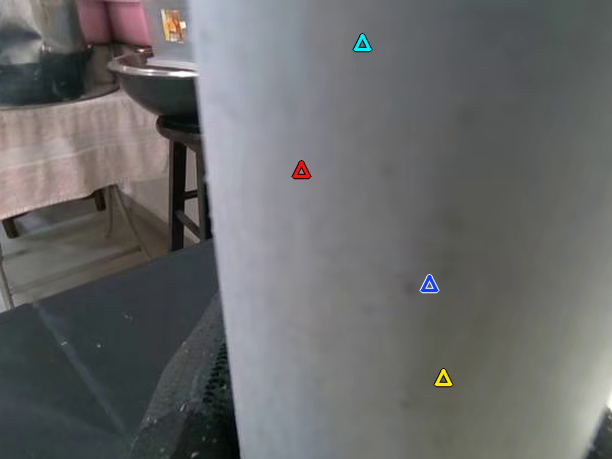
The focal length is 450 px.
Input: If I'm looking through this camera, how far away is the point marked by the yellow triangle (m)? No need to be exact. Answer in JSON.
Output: {"value_m": 0.05}
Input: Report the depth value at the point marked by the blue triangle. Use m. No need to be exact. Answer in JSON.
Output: {"value_m": 0.05}
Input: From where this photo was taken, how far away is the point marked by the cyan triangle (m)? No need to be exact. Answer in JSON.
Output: {"value_m": 0.04}
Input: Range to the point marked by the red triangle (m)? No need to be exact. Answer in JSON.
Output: {"value_m": 0.04}
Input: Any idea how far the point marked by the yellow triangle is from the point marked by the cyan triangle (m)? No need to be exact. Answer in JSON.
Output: {"value_m": 0.04}
